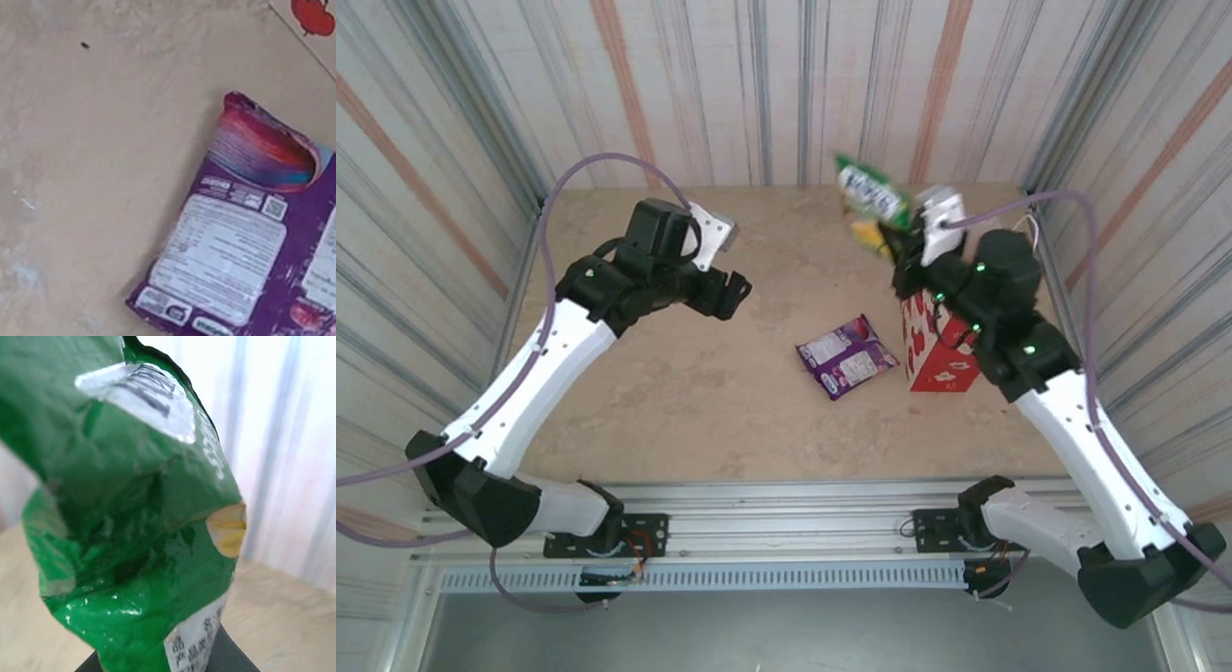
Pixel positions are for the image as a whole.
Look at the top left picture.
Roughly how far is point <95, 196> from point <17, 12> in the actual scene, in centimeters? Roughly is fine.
14
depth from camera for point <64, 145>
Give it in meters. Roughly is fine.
0.41
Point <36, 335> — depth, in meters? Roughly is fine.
0.36
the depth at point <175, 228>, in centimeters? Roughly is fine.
39
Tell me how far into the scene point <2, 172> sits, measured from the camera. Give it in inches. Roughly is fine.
16
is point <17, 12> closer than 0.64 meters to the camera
yes
